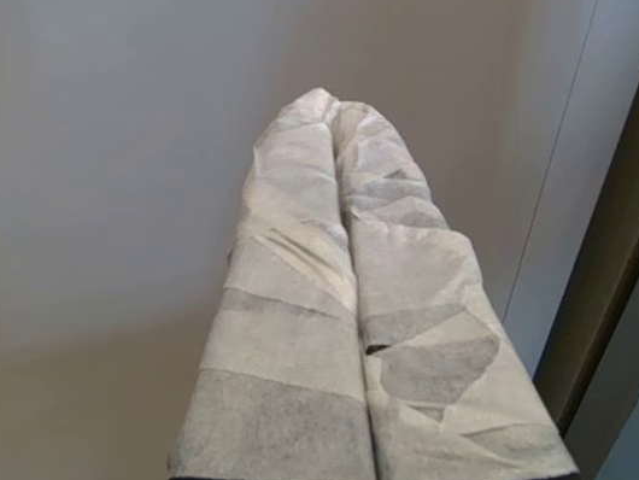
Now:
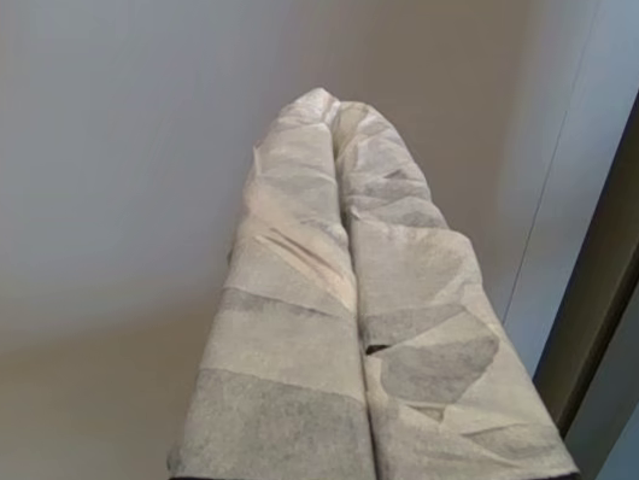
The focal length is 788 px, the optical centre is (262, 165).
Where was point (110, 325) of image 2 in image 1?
[81, 192]
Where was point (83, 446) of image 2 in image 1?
[54, 353]
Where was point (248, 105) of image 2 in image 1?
out of view
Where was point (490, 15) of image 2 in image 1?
out of view
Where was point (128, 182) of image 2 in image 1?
out of view
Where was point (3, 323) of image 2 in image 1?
out of view
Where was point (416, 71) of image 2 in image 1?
out of view
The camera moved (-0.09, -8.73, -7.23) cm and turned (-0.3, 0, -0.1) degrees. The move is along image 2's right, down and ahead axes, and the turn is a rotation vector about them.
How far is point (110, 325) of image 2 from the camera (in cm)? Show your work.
Same point in image 1: (81, 192)
Lens distortion: small
Corrected for the turn = (81, 192) rotated by (0.3, 0, 0.1) degrees = (81, 188)
Shift in y = 188 − 325 = -137 px
Pixels from centre = 188 − 165 = 23 px
Depth = (focal length × move down − pixels from centre × move ahead) ÷ shift = (788 × (-8.73) − 23 × (-7.23)) ÷ (-137) = (-6879.24 − (-166.29)) ÷ (-137) = -6712.95 ÷ (-137) = 49.0 cm
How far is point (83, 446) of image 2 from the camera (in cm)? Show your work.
Same point in image 1: (54, 353)
Lens distortion: small
Corrected for the turn = (54, 353) rotated by (0.3, 0, 0.1) degrees = (54, 348)
Shift in y = 348 − 446 = -98 px
Pixels from centre = 348 − 165 = 183 px
Depth = (focal length × move down − pixels from centre × move ahead) ÷ shift = (788 × (-8.73) − 183 × (-7.23)) ÷ (-98) = (-6879.24 − (-1323.09)) ÷ (-98) = -5556.15 ÷ (-98) = 56.7 cm
